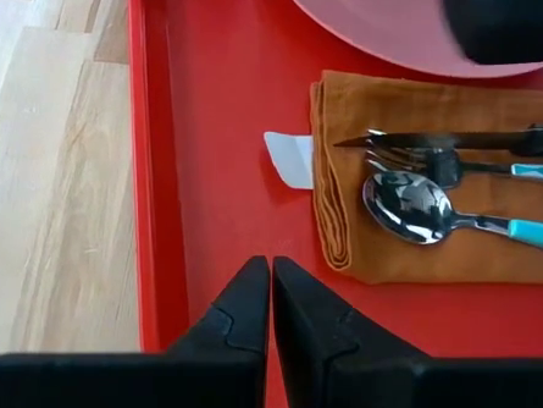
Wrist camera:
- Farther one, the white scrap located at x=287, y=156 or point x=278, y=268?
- the white scrap located at x=287, y=156
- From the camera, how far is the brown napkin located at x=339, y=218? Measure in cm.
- 21.8cm
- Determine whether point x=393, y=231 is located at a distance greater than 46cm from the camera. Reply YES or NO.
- NO
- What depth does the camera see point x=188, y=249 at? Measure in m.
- 0.215m
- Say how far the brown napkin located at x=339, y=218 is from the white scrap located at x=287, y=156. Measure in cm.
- 4.9cm
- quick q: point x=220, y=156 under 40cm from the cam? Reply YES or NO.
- YES
